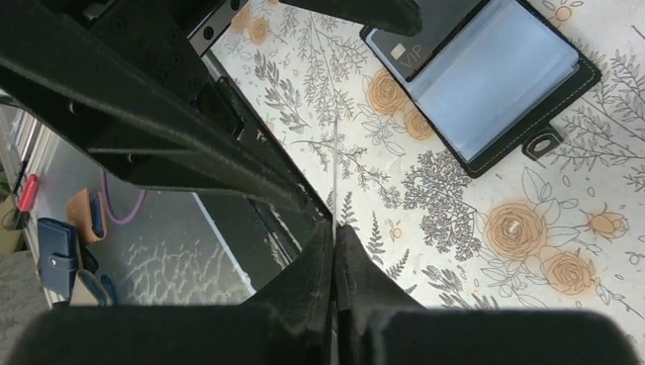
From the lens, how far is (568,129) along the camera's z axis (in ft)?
0.875

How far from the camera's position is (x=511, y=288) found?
28.8cm

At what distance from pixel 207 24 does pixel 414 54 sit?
0.604 ft

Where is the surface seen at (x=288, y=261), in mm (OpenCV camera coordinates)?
(-32, 75, 410)

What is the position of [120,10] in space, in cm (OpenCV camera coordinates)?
(-7.0, -6.0, 15.0)

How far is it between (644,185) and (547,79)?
0.085m

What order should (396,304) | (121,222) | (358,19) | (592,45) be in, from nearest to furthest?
(396,304) < (358,19) < (592,45) < (121,222)

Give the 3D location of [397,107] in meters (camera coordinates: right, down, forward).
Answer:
(0.061, -0.061, 0.344)

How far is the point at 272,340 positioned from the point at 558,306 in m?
0.290

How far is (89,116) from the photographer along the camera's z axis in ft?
0.491

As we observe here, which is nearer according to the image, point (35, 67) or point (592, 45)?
point (35, 67)

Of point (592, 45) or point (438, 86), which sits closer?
point (592, 45)

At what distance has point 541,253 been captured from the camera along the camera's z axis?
27.7cm

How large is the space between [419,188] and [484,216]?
54mm

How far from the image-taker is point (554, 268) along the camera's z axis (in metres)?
0.272

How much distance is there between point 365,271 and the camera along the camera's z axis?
3.76 inches

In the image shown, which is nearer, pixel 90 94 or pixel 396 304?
pixel 396 304

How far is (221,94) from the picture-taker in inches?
18.77

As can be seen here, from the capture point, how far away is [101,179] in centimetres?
65.5

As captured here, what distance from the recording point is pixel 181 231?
0.525m

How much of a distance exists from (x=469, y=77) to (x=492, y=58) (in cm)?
1.9

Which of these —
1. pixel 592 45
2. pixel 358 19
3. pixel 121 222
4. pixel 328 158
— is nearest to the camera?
pixel 358 19

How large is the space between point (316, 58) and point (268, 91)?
0.066 m
